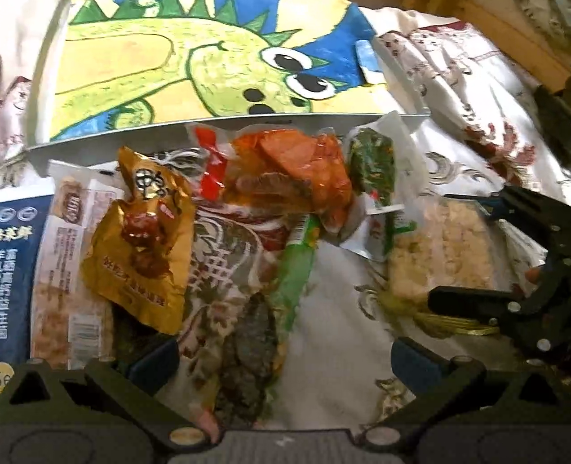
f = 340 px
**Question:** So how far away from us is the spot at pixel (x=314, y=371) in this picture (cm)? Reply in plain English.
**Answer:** It's about 16.7 cm away.

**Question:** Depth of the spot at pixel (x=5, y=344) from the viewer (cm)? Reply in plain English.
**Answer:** 10.5 cm, roughly.

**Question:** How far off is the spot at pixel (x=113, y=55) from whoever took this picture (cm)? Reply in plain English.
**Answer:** I'd estimate 25.6 cm.

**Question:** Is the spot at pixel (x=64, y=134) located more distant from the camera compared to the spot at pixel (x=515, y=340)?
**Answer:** yes

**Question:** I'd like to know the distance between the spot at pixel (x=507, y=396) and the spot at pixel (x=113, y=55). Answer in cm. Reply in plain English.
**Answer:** 36.0 cm

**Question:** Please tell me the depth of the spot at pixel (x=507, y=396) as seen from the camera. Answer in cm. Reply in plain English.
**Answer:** Around 6.0 cm.

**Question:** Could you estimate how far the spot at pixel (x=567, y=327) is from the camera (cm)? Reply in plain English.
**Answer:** Roughly 11.9 cm from the viewpoint.

